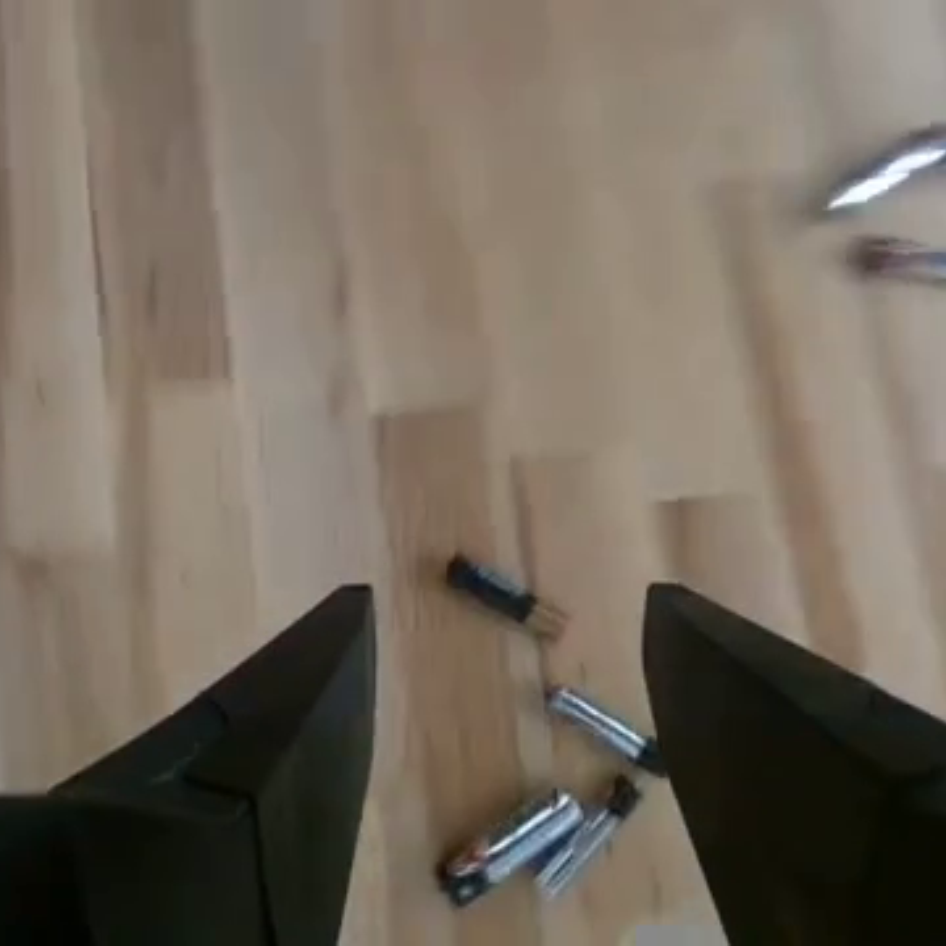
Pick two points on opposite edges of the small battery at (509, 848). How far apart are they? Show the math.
True span ≈ 4.9 cm
Endpoints: (445, 892), (576, 804)
Span in the image = sqrt((576 - 445)^2 + (892 - 804)^2) = 158 px
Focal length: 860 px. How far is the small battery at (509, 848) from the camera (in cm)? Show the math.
Depth = focal length * true span / span in the image = 860 * 4.9 / 158 = 26.7 cm
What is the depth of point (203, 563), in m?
0.282
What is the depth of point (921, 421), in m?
0.298
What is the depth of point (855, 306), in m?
0.304
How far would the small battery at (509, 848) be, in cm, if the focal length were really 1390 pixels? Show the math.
Depth = focal length * true span / span in the image = 1390 * 4.9 / 158 = 43.1 cm
